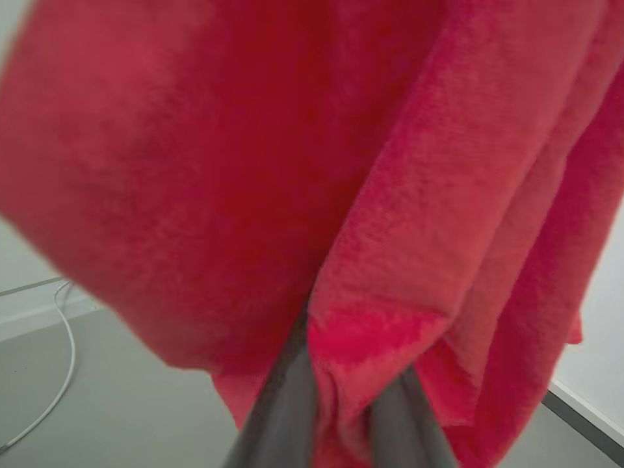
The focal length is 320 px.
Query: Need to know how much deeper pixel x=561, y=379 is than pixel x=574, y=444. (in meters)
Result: 0.074 metres
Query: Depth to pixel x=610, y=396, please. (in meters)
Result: 0.484 metres
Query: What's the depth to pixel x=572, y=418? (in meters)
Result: 0.529 metres
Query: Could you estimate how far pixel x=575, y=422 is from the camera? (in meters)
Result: 0.520 metres
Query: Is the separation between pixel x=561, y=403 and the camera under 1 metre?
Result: Yes
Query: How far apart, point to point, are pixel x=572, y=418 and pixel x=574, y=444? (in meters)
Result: 0.062 metres
